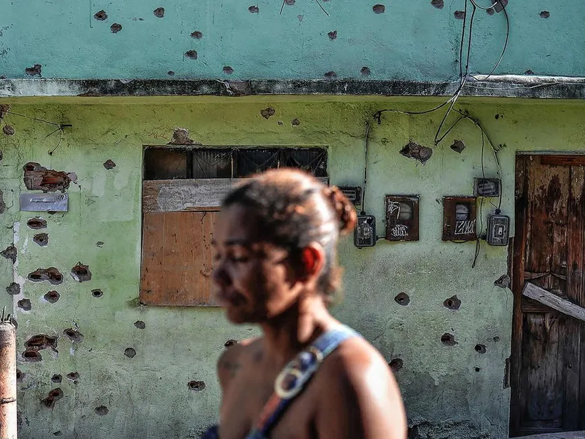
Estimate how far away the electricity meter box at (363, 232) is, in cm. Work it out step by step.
Opposite edges: (361, 213), (362, 247)
Actual size: about 26.5 cm
Apparent size = sqrt((362 - 361)^2 + (247 - 213)^2) = 34 px
Focal length: about 800 px
Depth = focal length * actual size / apparent size = 800 * 26.5 / 34 = 623.5 cm
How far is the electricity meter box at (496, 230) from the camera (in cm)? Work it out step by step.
Opposite edges: (498, 210), (496, 246)
Actual size: about 28.1 cm
Apparent size = sqrt((498 - 496)^2 + (246 - 210)^2) = 36 px
Depth = focal length * actual size / apparent size = 800 * 28.1 / 36 = 624.4 cm
